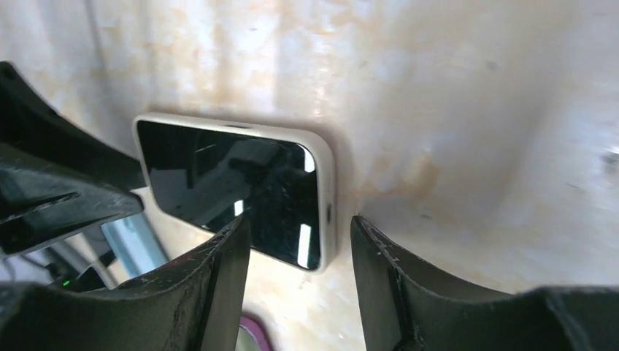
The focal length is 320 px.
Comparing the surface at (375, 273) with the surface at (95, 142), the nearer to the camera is the surface at (375, 273).
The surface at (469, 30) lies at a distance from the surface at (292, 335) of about 20.3 cm.
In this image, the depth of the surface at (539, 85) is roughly 9.5 cm.
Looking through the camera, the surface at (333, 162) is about 14.7 cm away.
